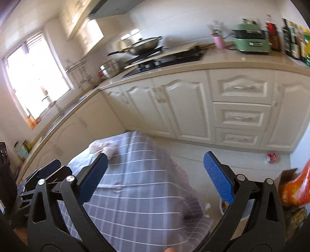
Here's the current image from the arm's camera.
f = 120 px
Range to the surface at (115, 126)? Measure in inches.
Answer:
61.3
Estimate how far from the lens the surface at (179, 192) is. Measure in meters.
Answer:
0.235
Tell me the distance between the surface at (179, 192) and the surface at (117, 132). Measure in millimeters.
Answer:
1470
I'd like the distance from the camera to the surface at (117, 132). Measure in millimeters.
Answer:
1584
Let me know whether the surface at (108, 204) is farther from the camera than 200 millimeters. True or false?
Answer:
true
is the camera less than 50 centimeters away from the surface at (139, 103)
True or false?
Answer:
false
